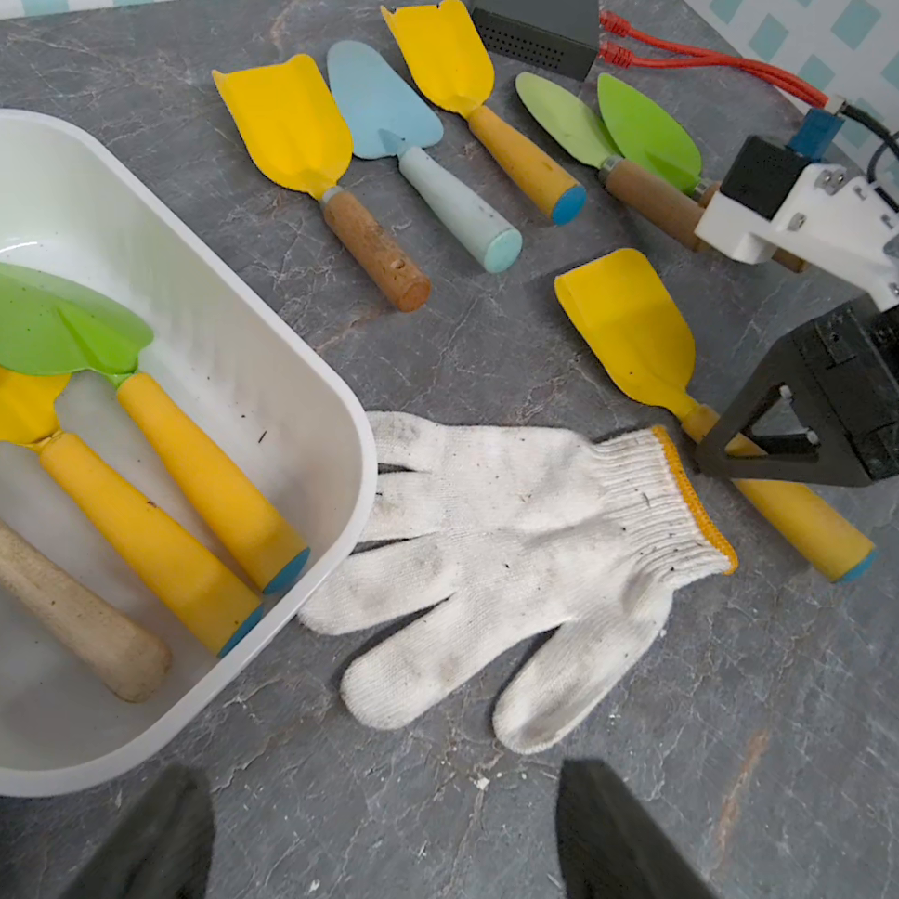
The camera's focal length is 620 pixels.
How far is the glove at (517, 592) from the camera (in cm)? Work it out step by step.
Real size ≈ 14.0 cm
Endpoints: (506, 748), (529, 427)
Apparent size = √((529 - 506)² + (748 - 427)²) = 322 px
Depth = focal length × real size / apparent size = 620 × 14.0 / 322 = 27.0 cm
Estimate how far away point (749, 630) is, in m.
0.297
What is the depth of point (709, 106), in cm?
51.2
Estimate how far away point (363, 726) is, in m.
0.246
